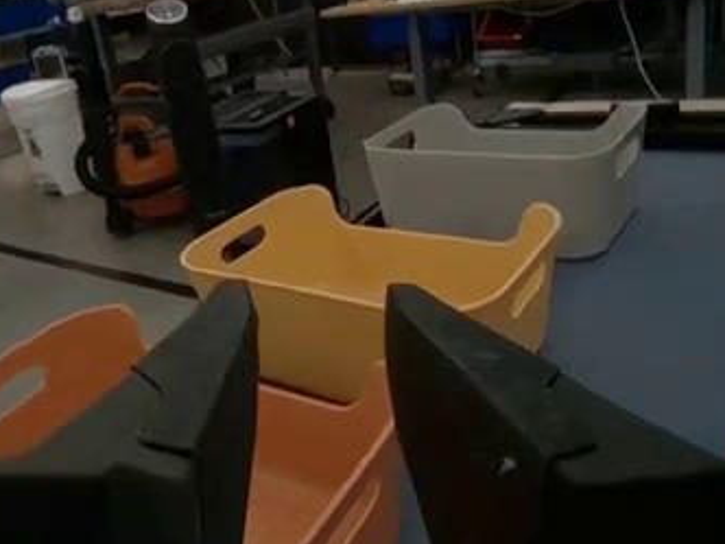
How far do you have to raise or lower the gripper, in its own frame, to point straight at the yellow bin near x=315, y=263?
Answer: 169 millimeters down
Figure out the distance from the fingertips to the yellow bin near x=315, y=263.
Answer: 414 millimeters
